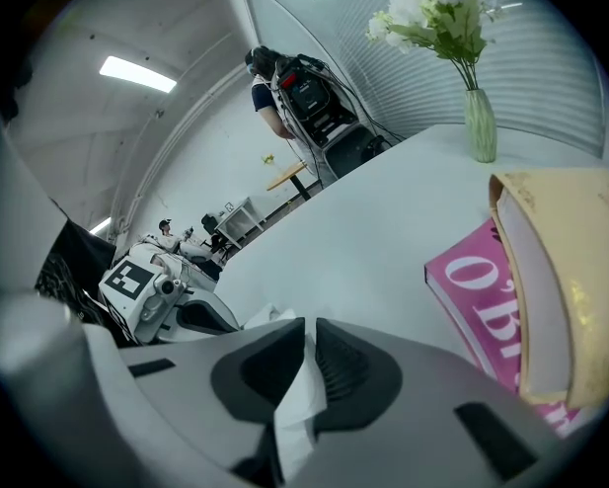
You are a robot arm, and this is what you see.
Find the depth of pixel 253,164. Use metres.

3.02 m.

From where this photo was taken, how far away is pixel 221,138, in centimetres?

267 cm.

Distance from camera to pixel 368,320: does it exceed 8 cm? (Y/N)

Y.

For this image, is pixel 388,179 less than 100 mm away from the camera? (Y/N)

N.

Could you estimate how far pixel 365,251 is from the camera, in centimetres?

20 cm.

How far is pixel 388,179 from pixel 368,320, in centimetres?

30 cm.

